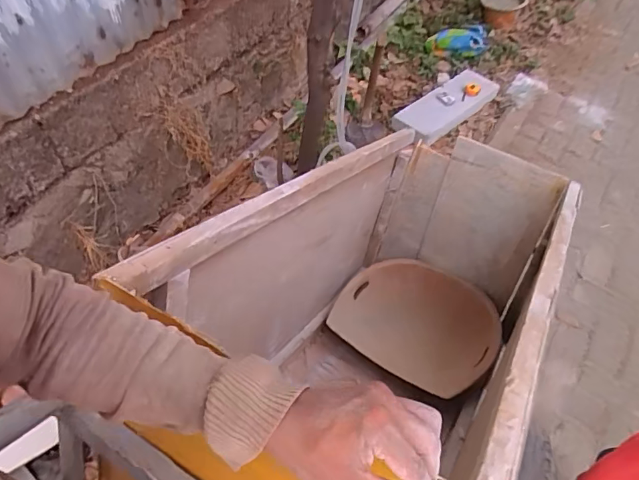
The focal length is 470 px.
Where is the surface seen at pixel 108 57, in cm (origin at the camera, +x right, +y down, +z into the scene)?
(-58.7, -50.9, 131.2)

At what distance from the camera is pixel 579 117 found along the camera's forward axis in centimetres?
203.4

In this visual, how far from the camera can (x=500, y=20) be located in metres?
2.368

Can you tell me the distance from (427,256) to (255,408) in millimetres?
1148

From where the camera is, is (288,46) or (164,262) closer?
(164,262)

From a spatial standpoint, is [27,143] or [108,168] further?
[108,168]

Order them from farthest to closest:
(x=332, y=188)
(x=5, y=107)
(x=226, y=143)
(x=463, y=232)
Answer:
1. (x=226, y=143)
2. (x=463, y=232)
3. (x=5, y=107)
4. (x=332, y=188)

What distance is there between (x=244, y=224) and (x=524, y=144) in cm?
164.5

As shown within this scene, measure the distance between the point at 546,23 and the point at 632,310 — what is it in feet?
5.267

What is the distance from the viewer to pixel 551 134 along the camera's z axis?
199.5 centimetres

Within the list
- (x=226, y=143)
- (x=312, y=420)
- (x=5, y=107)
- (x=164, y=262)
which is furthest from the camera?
(x=226, y=143)

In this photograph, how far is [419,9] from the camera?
2.388m

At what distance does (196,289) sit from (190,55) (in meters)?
1.019

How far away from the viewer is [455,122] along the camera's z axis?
2032mm

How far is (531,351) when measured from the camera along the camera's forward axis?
58.5cm

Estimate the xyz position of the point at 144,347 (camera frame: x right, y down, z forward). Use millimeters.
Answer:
(-142, 87, 383)

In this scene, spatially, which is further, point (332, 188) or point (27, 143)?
point (27, 143)

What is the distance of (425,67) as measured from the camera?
7.303 ft

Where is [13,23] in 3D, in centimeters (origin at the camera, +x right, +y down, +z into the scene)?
(-69.1, -48.8, 106.3)

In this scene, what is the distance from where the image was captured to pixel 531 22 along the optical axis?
2397 mm

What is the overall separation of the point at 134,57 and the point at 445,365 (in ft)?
4.029

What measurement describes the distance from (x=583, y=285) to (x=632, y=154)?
0.722 metres

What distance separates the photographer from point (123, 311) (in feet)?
1.343
